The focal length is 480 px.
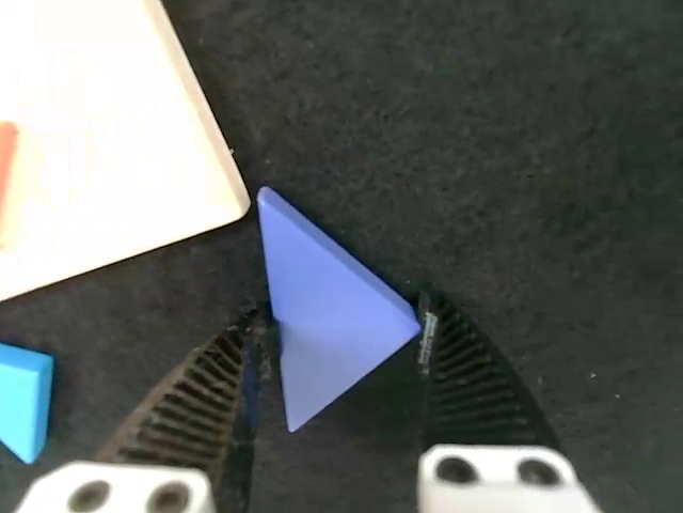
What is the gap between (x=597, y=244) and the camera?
111 millimetres

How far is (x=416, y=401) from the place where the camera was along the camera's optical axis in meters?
0.133

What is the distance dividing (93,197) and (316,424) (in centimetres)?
8.4

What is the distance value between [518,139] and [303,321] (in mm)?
62

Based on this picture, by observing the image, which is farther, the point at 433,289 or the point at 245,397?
the point at 433,289

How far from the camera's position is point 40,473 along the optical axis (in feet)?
0.483

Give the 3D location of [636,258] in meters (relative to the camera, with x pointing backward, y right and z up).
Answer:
(-0.113, 0.070, -0.002)

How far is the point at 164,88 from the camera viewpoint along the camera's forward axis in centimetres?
9.4

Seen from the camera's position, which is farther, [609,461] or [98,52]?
[609,461]

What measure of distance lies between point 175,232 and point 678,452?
0.156 meters

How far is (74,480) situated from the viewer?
72 mm

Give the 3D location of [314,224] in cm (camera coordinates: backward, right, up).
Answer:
(-10.8, -0.5, 0.5)

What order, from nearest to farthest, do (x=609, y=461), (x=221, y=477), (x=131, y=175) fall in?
1. (x=221, y=477)
2. (x=131, y=175)
3. (x=609, y=461)

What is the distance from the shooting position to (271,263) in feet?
0.357

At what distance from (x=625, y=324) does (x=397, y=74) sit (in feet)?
0.278

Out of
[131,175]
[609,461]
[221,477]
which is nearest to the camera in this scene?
[221,477]

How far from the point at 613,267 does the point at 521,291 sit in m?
0.021

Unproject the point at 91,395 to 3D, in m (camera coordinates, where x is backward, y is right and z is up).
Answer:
(-0.133, -0.066, -0.040)

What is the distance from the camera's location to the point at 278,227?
105 millimetres

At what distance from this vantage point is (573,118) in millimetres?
98

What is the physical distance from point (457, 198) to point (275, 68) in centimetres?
4.6

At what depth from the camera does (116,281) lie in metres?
0.115

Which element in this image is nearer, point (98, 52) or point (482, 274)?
point (98, 52)
